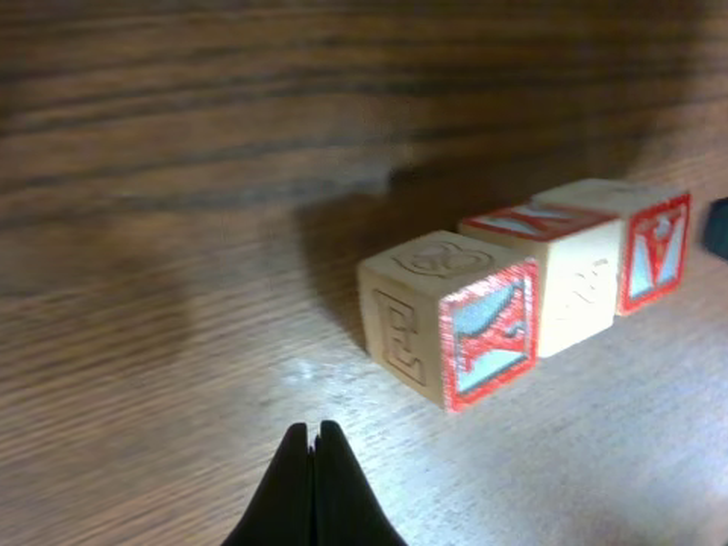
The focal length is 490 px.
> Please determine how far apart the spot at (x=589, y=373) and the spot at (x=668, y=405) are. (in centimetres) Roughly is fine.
8
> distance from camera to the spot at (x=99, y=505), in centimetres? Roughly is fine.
11
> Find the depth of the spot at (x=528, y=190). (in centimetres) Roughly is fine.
16
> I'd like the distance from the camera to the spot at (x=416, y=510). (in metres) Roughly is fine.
0.17
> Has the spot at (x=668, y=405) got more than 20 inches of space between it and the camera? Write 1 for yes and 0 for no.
0
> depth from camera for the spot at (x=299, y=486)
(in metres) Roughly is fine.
0.07
